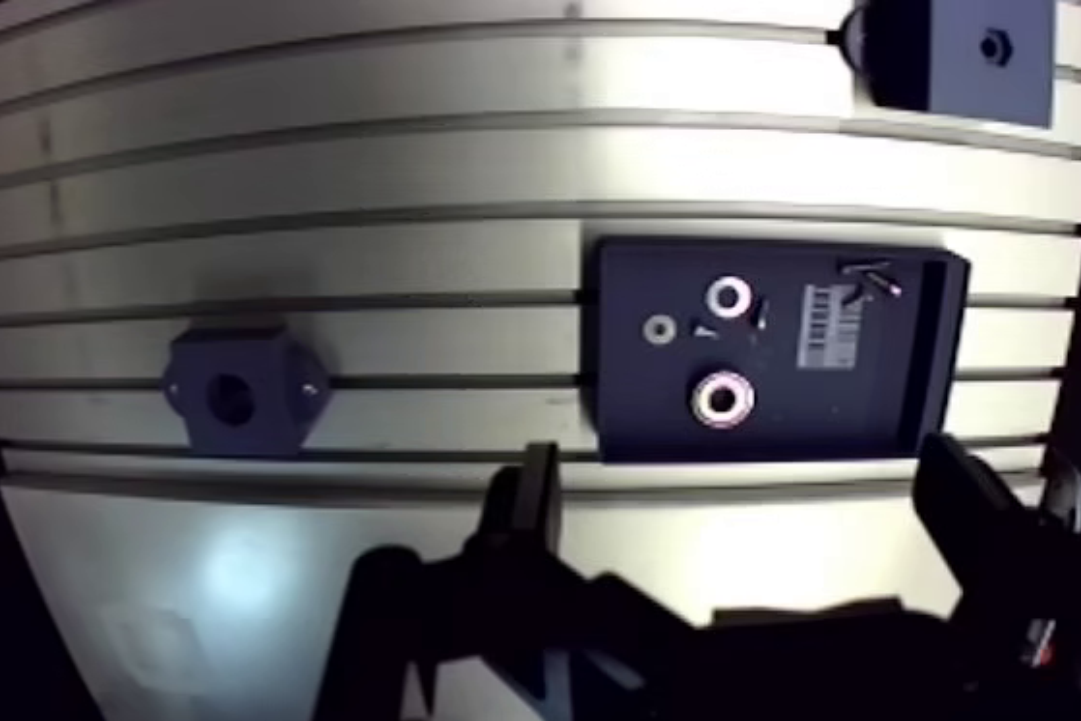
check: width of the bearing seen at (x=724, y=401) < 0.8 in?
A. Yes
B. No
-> B. No
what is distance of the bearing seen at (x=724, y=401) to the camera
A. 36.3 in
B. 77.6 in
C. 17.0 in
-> C. 17.0 in
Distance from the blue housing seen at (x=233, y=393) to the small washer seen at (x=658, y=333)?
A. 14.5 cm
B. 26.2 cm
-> B. 26.2 cm
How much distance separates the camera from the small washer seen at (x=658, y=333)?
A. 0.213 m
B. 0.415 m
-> B. 0.415 m
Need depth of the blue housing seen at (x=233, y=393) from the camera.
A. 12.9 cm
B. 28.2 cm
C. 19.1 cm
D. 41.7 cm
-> D. 41.7 cm
